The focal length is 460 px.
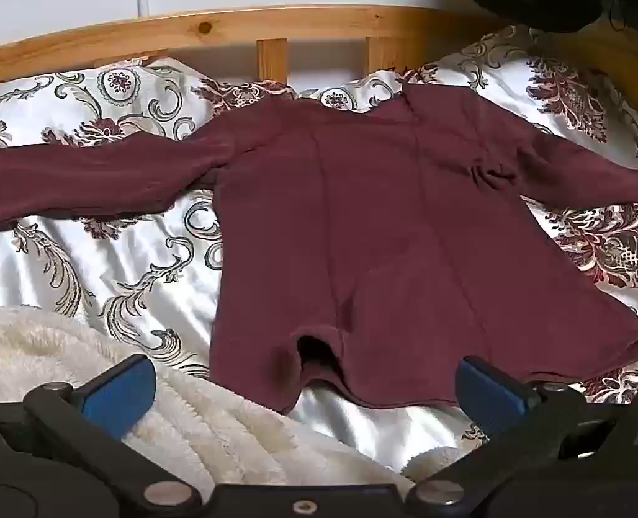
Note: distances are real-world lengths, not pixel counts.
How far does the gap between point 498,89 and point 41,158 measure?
61.8 cm

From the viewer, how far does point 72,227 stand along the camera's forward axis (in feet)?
1.297

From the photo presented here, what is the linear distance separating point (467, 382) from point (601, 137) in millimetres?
638

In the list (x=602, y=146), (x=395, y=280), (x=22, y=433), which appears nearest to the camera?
(x=22, y=433)

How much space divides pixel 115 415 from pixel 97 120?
1.673ft

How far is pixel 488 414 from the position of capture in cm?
10.9

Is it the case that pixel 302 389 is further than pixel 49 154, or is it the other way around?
pixel 49 154

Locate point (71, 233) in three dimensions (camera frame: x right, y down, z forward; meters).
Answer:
(-0.229, -0.023, 0.390)

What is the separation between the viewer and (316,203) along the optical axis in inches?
19.72

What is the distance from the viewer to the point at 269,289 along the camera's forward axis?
395mm

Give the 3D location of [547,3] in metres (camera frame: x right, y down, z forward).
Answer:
(0.315, -0.346, 0.512)

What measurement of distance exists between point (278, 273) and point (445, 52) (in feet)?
1.924

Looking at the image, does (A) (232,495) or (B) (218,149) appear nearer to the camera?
(A) (232,495)

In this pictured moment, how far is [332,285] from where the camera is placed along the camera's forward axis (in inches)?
15.94

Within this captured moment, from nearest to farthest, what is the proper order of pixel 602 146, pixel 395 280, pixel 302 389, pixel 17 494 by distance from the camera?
pixel 17 494
pixel 302 389
pixel 395 280
pixel 602 146

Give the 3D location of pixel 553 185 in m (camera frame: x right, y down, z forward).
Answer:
(0.292, -0.090, 0.523)

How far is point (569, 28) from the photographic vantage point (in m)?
0.554

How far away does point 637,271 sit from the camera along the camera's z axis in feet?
1.375

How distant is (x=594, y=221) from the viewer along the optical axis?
479mm

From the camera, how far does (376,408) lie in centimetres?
28.3

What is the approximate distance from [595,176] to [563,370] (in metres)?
0.318

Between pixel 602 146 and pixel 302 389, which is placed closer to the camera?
pixel 302 389

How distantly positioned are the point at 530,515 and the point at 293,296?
33.9cm
